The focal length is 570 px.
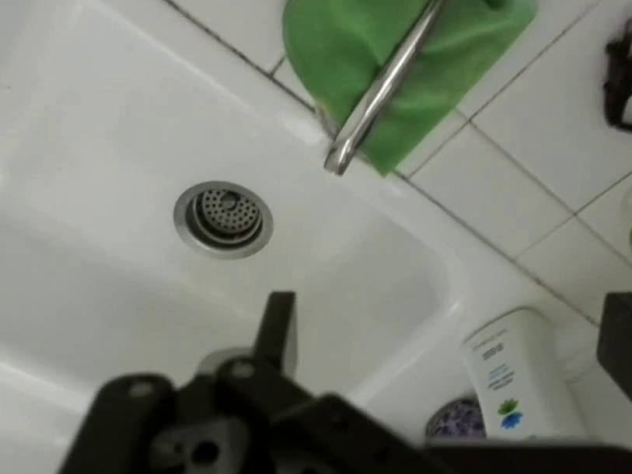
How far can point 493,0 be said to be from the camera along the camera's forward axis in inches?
10.96

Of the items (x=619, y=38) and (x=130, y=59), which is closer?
(x=619, y=38)

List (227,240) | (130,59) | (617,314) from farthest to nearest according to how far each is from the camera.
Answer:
(227,240) > (130,59) > (617,314)

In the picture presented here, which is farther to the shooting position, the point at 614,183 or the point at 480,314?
the point at 480,314

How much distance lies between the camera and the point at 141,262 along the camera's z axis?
680 millimetres

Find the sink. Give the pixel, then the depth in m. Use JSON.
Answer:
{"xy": [78, 224], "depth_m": 0.647}

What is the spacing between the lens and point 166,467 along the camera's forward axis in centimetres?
11.0

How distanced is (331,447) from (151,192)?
1.889 ft

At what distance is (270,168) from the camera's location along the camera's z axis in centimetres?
60.2

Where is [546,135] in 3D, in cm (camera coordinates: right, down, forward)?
(14.6, -6.4, 35.5)

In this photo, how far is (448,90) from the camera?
0.318 meters

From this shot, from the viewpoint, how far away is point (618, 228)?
1.308 feet

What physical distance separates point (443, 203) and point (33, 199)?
1.491 feet

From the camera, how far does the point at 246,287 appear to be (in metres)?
0.706

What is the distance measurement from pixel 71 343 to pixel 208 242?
0.584 feet

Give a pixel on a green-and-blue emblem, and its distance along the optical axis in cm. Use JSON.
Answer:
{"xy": [510, 413], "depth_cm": 40.4}

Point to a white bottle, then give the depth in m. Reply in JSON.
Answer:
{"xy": [532, 380], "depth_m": 0.405}

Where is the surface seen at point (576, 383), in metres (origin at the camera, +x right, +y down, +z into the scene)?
(0.233, 0.131, 0.496)

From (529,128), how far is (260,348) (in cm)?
28.5

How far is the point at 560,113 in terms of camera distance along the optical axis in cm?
34.5
